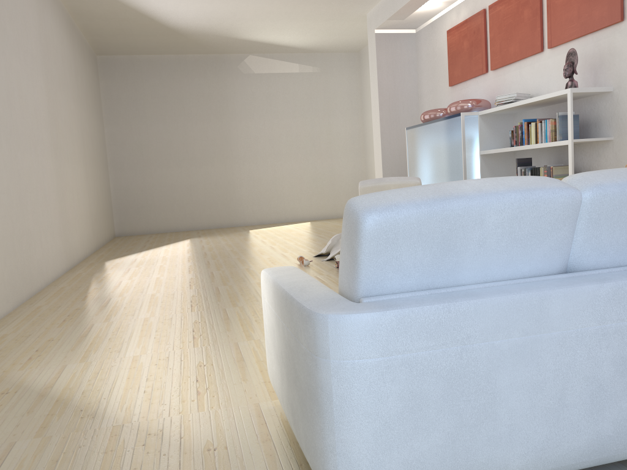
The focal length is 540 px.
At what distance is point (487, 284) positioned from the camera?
57.1 inches

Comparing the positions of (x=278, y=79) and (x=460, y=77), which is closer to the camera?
(x=460, y=77)

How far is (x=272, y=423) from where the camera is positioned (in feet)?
6.59

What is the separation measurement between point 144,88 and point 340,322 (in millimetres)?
10698

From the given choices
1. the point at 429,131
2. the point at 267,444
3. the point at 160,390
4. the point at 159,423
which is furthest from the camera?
the point at 429,131

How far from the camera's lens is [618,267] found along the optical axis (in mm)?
1557

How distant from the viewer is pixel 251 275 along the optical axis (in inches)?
209

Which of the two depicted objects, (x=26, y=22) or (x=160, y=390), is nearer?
(x=160, y=390)

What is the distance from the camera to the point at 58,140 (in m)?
6.57

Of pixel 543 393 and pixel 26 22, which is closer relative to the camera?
pixel 543 393

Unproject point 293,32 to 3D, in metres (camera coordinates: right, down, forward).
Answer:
(-0.36, -3.70, 9.94)

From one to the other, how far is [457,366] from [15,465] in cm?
151

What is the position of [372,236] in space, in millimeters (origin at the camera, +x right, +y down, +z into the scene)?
(145, 4, 1333)

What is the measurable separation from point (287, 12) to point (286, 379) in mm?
8120

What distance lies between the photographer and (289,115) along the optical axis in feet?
38.1

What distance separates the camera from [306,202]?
11.9 m

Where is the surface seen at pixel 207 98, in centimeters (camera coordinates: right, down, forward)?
(-218, -282, 1120)

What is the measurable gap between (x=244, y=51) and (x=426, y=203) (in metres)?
10.5

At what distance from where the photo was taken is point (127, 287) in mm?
5055

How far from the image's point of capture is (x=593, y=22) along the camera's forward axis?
5142mm

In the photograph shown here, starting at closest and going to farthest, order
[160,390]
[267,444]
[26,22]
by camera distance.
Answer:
[267,444]
[160,390]
[26,22]

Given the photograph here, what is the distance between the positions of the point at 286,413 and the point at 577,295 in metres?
0.94

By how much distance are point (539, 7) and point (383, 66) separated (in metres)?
3.28
